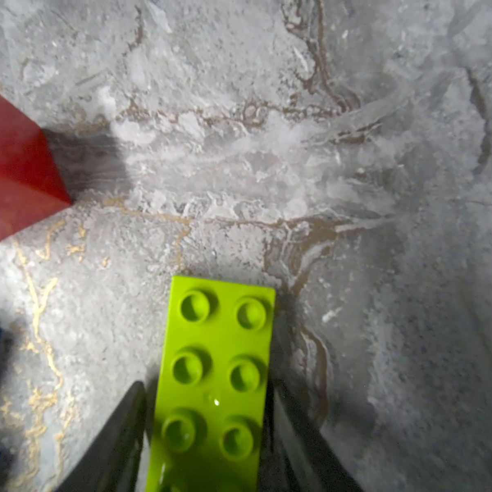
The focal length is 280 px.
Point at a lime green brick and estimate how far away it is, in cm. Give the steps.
Location: (220, 315)
Edge pixels: (158, 383), (265, 394)
Apparent size = sqrt((265 - 158)**2 + (394 - 383)**2) = 108 px
Actual size ~ 3.1 cm
Depth = focal length * actual size / apparent size = 280 * 3.1 / 108 = 8.0 cm
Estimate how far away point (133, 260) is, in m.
0.102
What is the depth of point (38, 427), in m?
0.099
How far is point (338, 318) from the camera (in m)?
0.103
